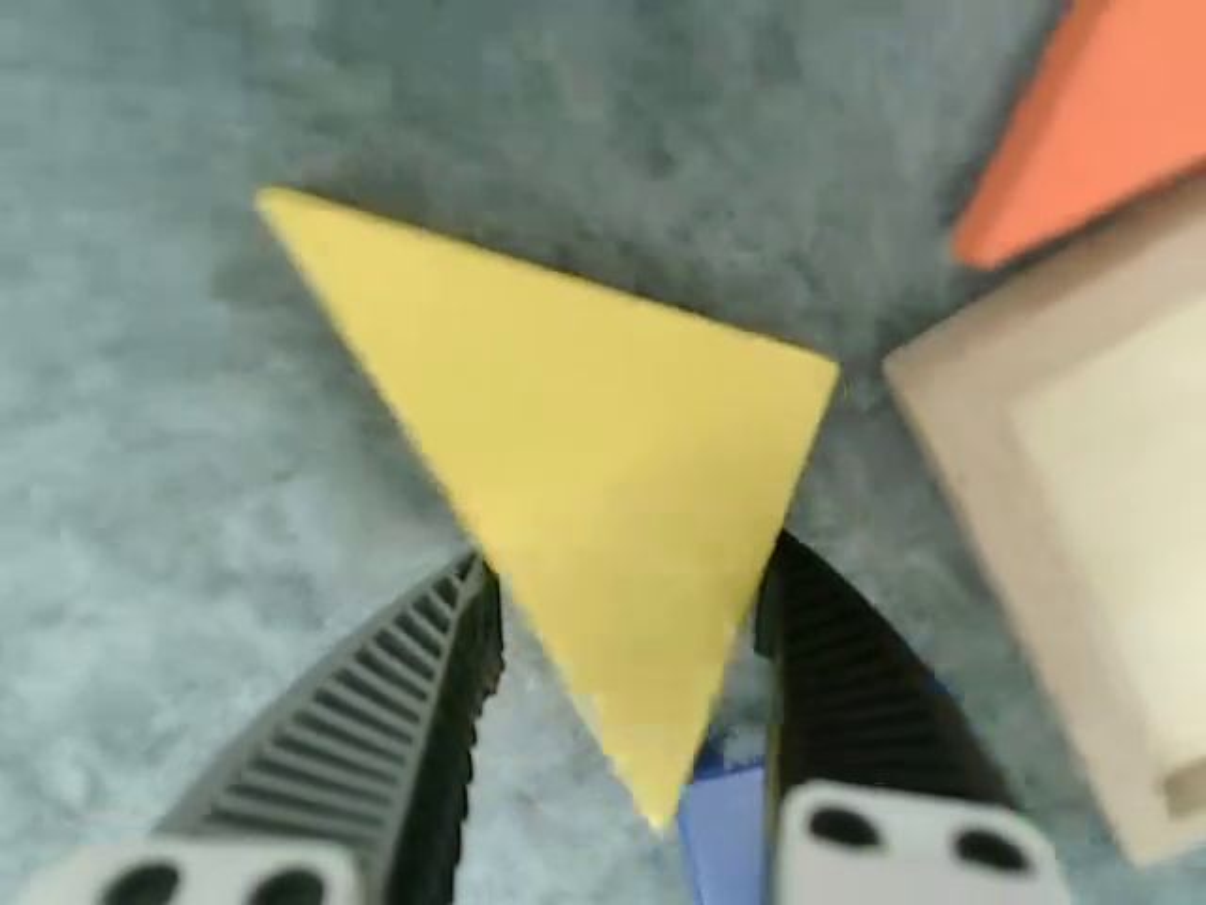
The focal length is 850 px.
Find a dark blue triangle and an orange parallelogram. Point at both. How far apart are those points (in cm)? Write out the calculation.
Dark blue triangle: pixel (726, 830), depth ≈ 15.7 cm
Orange parallelogram: pixel (1112, 112), depth ≈ 10.2 cm
Gap across the image ≈ 11.6 cm
Depth gap = 15.7 - 10.2 = 5.5 cm
Total distance = sqrt(gap across the image^2 + depth gap^2) = sqrt(11.6^2 + 5.5^2) = 12.8 cm
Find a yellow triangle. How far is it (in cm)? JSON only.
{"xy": [566, 444], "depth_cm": 11.3}
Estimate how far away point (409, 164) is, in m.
0.108
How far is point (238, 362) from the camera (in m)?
0.119
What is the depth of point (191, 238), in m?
0.111
